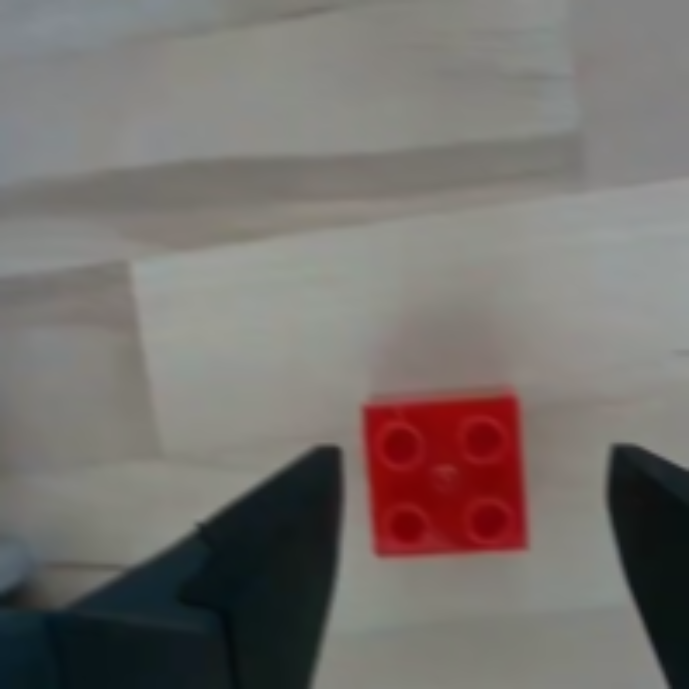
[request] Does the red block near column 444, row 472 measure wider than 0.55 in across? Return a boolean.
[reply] True
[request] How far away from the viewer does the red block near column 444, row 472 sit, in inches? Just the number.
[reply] 5.2
